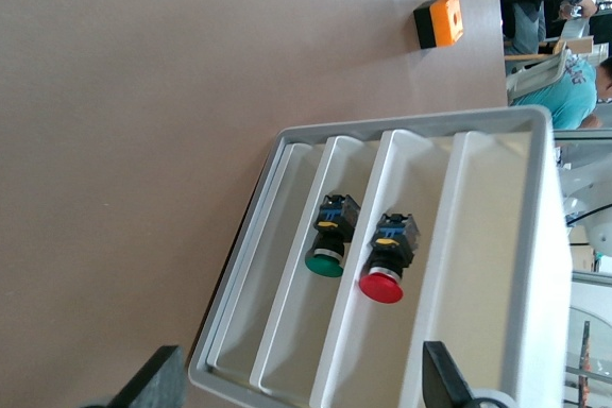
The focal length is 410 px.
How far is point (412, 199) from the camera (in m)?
0.391
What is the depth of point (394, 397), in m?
0.307
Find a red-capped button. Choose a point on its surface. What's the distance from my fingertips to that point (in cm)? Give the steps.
Where the fingertips would meet: pixel (304, 353), depth ≈ 16.4 cm
Red-capped button: pixel (377, 286), depth ≈ 34.7 cm
Forward = object depth - fingertip depth = 34.7 - 16.4 = 18.3 cm
Right of the fingertips ≈ 5.0 cm
Down from the fingertips ≈ 1.2 cm
Straight-line distance = sqrt(forward^2 + right^2 + down^2) = sqrt(18.3^2 + 5.0^2 + 1.2^2) = 19.0 cm
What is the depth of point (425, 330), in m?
0.305
